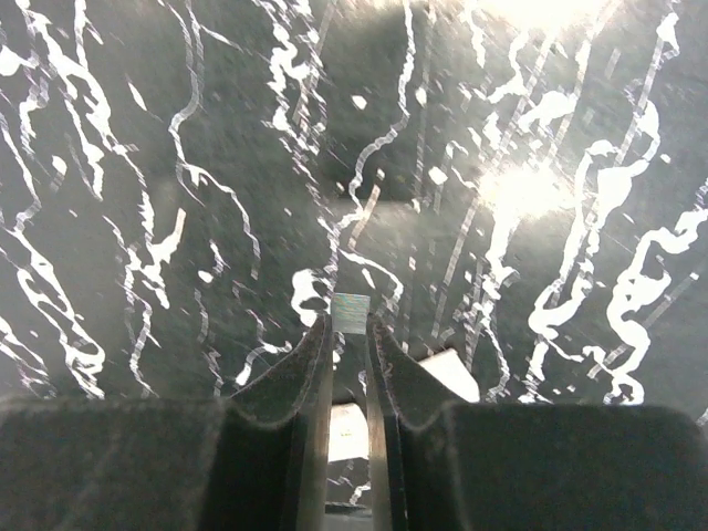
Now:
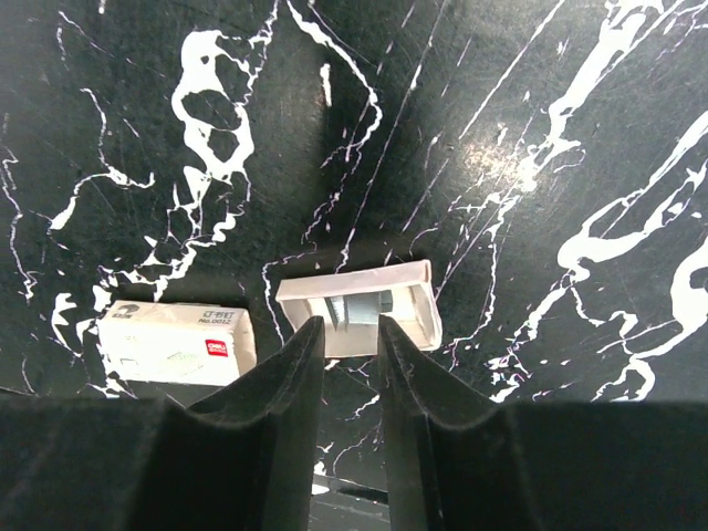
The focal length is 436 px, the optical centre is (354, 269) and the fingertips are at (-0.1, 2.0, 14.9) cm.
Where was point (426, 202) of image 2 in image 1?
[441, 318]
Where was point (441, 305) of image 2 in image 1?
[473, 373]
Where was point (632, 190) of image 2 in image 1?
[553, 281]
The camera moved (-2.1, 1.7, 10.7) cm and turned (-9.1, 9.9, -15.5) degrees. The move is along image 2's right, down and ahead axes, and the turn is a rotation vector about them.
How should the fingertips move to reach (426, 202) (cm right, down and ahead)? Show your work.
Same point in image 1: (441, 318)
Lens distortion: small
Without the rotation = (441, 318) rotated by (9.1, -9.9, 15.5) degrees = (358, 260)
Parallax in x = 358 - 426 = -68 px
Pixels from centre = 358 - 354 = 4 px
Depth = (focal length * move right - pixels from centre * move ahead) / parallax = (436 * (-2.1) - 4 * 10.7) / (-68) = (-915.6 - 42.8) / (-68) = -958.4 / (-68) = 14.1 cm
Right of the camera = (x - centre x) * depth / focal length = (426 - 354) * 14.1 / 436 = 2.3 cm
Down from the camera = (y - centre y) * depth / focal length = (202 - 269) * 14.1 / 436 = -2.2 cm
From the fingertips = (right, down, depth) - fingertips = (2.3, -2.2, 14.1) - (-0.1, 2.0, 14.9) = (2.4, -4.2, -0.8) cm
Between the fingers? no
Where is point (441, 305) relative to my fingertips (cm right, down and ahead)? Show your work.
Same point in image 1: (473, 373)
Lens distortion: small
Without the rotation = (473, 373) rotated by (9.1, -9.9, 15.5) degrees = (372, 317)
Parallax in x = 372 - 441 = -69 px
Pixels from centre = 372 - 354 = 18 px
Depth = (focal length * move right - pixels from centre * move ahead) / parallax = (436 * (-2.1) - 18 * 10.7) / (-69) = (-915.6 - 192.6) / (-69) = -1108.2 / (-69) = 16.1 cm
Right of the camera = (x - centre x) * depth / focal length = (441 - 354) * 16.1 / 436 = 3.2 cm
Down from the camera = (y - centre y) * depth / focal length = (305 - 269) * 16.1 / 436 = 1.3 cm
From the fingertips = (right, down, depth) - fingertips = (3.2, 1.3, 16.1) - (-0.1, 2.0, 14.9) = (3.3, -0.7, 1.2) cm
Between the fingers? maybe
